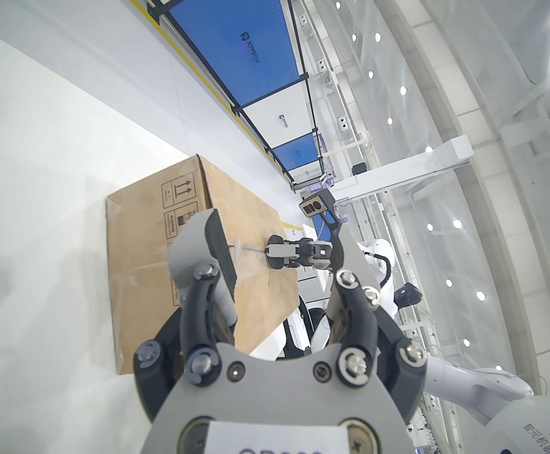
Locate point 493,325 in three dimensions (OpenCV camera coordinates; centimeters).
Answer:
(554.4, 257.1, 486.0)

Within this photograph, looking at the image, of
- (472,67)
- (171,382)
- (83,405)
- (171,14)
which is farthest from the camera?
(472,67)

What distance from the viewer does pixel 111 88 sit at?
42.34 inches

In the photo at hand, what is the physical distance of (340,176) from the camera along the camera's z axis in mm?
6366

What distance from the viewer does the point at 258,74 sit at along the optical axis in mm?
2475

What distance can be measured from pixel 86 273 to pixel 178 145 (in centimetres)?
157.7

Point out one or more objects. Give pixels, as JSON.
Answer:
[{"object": "table", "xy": [52, 215]}]

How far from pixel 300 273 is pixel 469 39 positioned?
5.719 meters

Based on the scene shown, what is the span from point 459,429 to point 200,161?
28.084 feet

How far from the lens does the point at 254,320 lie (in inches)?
10.33

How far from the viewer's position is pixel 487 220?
479.7 centimetres

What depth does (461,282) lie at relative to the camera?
521.4 cm

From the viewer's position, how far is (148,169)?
14.80 inches

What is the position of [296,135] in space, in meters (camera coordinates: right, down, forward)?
(0.311, -1.764, 3.934)

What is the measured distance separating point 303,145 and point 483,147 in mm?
4260

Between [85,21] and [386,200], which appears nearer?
[85,21]

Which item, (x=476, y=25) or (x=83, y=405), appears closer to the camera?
(x=83, y=405)

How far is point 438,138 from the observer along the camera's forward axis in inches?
198.03
